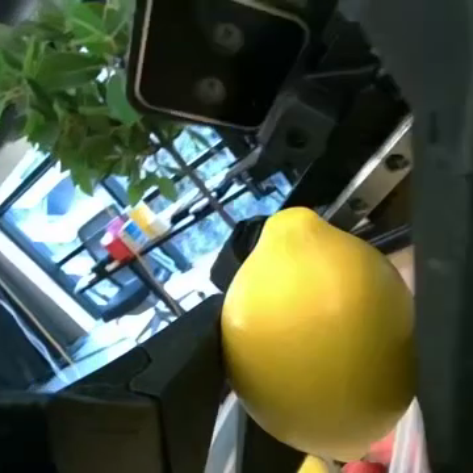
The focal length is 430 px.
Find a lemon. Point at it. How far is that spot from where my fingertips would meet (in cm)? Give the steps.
Where the fingertips would meet: at (319, 315), depth ~ 11.0 cm
Lemon: at (314, 327), depth ~ 8.6 cm
Forward = object depth - fingertip depth = 8.6 - 11.0 = -2.4 cm
Right of the fingertips ~ -0.3 cm
Down from the fingertips ~ -0.2 cm
Distance = sqrt(forward**2 + right**2 + down**2) = sqrt((-2.4)**2 + (-0.3)**2 + (-0.2)**2) = 2.4 cm
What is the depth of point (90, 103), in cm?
33.7
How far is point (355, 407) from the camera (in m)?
0.09
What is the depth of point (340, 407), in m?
0.09
